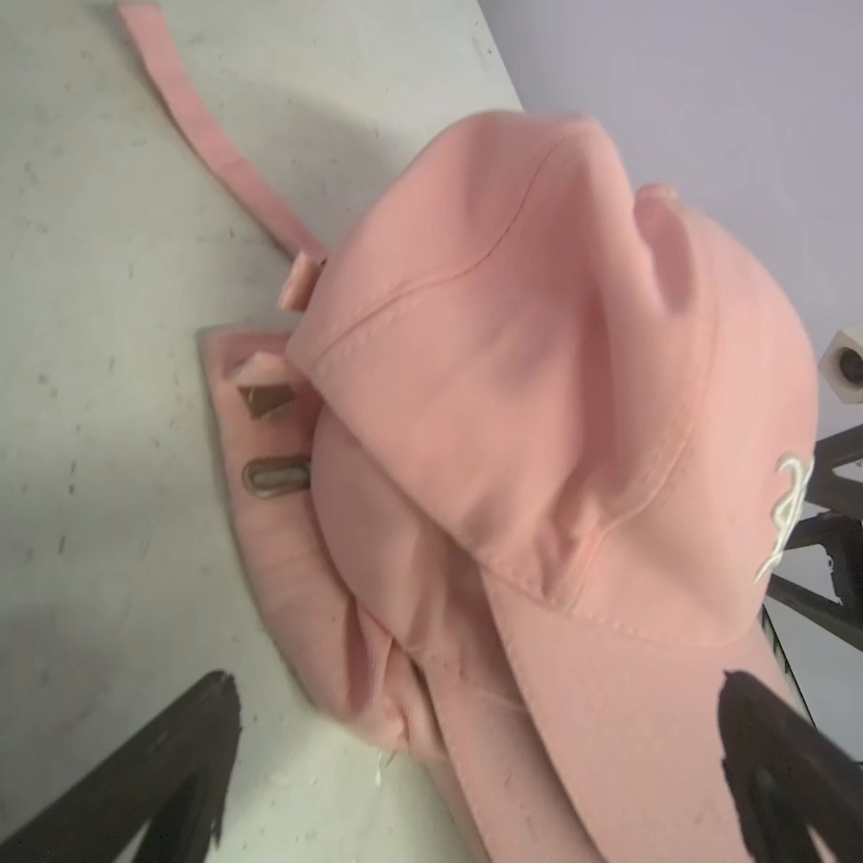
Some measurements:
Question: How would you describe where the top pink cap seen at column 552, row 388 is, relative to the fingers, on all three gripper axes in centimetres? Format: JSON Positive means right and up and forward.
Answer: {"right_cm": 1.6, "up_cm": 4.2, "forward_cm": 4.8}

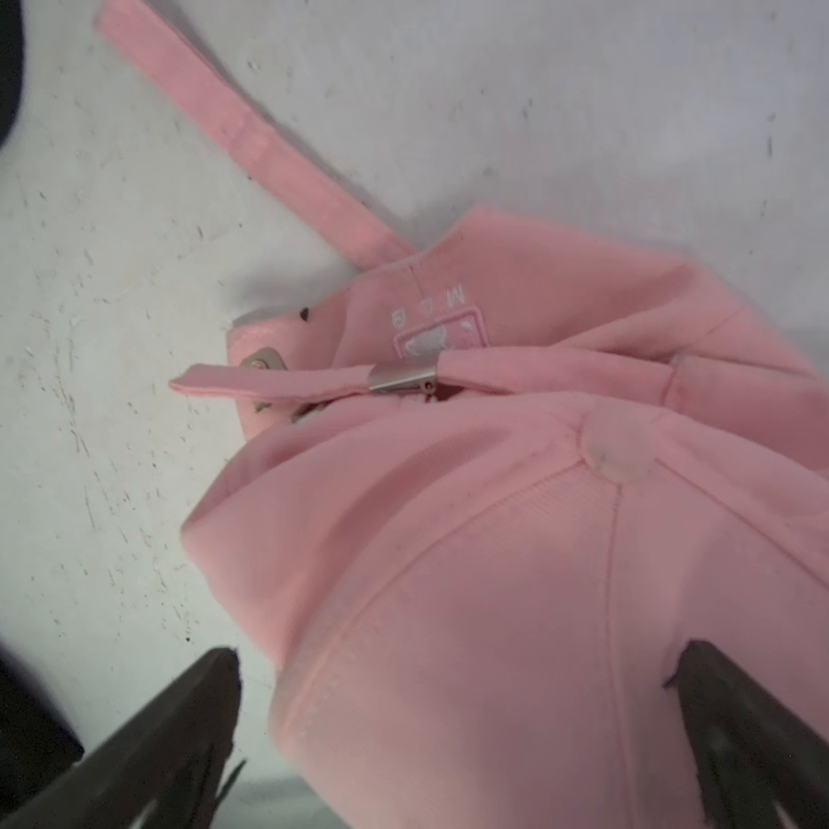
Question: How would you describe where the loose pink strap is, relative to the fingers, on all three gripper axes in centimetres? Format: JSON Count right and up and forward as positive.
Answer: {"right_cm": -7.2, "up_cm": 9.4, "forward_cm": 11.3}

